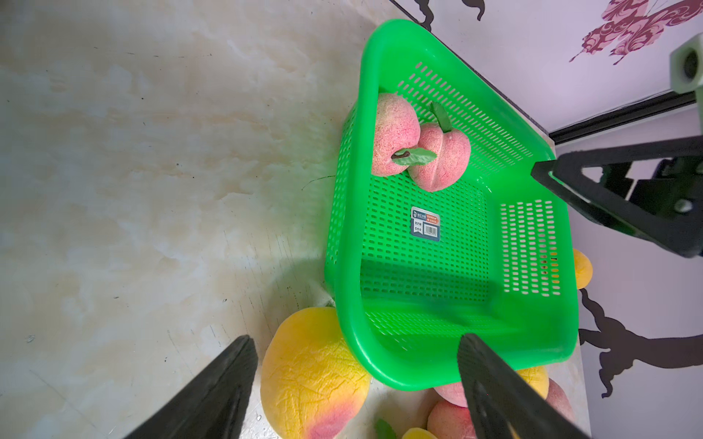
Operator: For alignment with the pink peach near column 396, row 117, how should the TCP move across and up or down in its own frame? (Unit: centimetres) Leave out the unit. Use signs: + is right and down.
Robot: (3.8, -5.9)
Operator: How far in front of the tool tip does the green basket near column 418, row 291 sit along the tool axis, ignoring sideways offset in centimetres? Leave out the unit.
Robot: 16.0
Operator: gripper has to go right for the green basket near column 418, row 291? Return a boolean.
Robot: true
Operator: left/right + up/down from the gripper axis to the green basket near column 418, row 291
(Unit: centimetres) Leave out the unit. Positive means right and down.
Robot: (7.8, 12.5)
